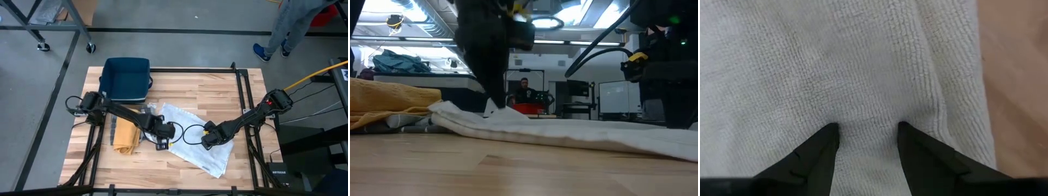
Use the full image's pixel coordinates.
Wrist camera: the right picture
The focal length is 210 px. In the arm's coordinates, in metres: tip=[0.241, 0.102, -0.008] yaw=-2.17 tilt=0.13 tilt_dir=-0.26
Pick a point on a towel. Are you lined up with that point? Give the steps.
Towel: pixel (804, 57)
Spot straight below the gripper: (869, 133)
Offset right in the picture ≈ -0.032 m
Offset up in the picture ≈ 0.038 m
Picture right, in the arm's axes = (cos(yaw), sin(yaw)) = (cos(-2.17), sin(-2.17)) = (-0.564, -0.826)
Picture up, in the arm's axes = (-sin(yaw), cos(yaw)) = (0.826, -0.564)
Move = offset right * picture right + offset up * picture up = -0.032 * (-0.564, -0.826) + 0.038 * (0.826, -0.564) = (0.049, 0.005) m
New position = tip + move = (0.241, 0.102) + (0.049, 0.005) = (0.290, 0.107) m
Length of the move = sqrt(0.049^2 + 0.005^2) = 0.049 m
Lined up (within 0.02 m)? 0.049 >= 0.02, so no
